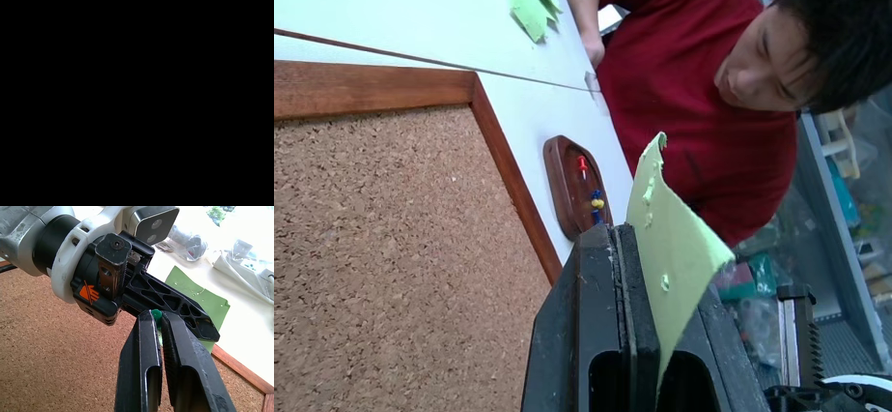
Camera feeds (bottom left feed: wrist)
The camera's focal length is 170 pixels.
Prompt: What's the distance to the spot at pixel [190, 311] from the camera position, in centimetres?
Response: 11.5

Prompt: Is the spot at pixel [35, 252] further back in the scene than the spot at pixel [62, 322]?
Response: no

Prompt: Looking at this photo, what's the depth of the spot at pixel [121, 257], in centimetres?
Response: 9.0

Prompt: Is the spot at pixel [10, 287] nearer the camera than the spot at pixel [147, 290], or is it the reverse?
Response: spot at pixel [147, 290]

